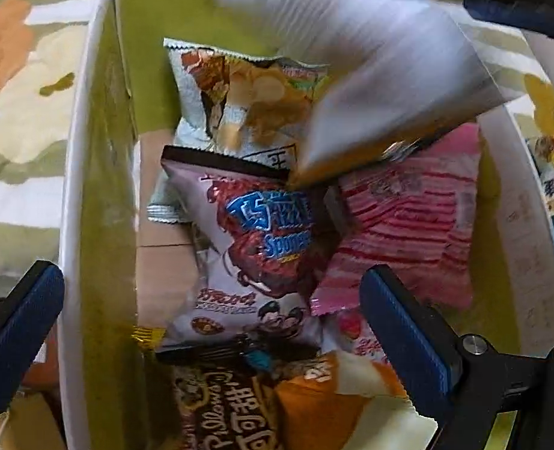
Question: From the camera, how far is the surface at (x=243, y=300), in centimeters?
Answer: 19.0 cm

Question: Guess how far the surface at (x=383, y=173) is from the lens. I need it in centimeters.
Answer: 19.8 cm

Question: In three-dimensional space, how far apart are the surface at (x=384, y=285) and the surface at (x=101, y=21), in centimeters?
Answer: 18.1 cm

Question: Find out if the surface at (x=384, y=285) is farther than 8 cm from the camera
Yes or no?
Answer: yes

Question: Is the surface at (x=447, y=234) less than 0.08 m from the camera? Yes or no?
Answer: no

